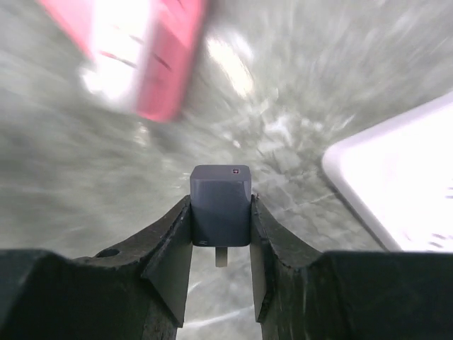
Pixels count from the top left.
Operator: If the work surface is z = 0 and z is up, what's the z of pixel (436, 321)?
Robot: Measured up from the work surface, pixel (436, 321) is at 19.7 cm.
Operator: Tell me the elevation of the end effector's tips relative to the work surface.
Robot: The tool tip's height over the work surface is 8.2 cm.
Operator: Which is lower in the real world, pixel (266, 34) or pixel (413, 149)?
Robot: The one that's lower is pixel (266, 34).
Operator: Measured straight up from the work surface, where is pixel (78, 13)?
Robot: Relative to the work surface, the height of pixel (78, 13) is 4.2 cm.
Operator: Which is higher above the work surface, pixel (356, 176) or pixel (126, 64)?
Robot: The one that's higher is pixel (126, 64).
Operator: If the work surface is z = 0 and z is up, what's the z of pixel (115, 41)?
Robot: Pixel (115, 41) is 9.1 cm above the work surface.
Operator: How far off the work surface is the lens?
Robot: The camera is 22.6 cm above the work surface.
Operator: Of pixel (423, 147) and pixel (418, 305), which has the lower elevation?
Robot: Of pixel (423, 147) and pixel (418, 305), pixel (423, 147) is lower.
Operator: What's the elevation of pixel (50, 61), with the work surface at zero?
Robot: Relative to the work surface, the height of pixel (50, 61) is 0.0 cm.
